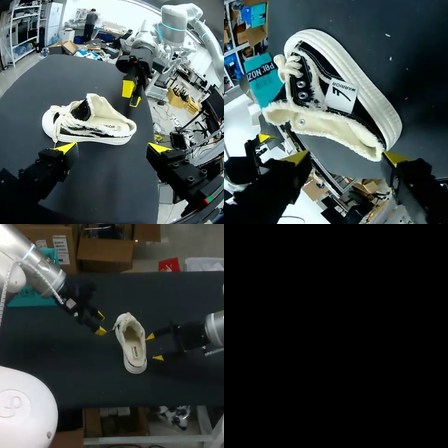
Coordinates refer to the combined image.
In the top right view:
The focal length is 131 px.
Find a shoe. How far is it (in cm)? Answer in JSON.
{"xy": [336, 99], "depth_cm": 15.0}
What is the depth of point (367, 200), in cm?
190.4
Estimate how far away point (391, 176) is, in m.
0.079
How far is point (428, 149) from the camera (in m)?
0.144
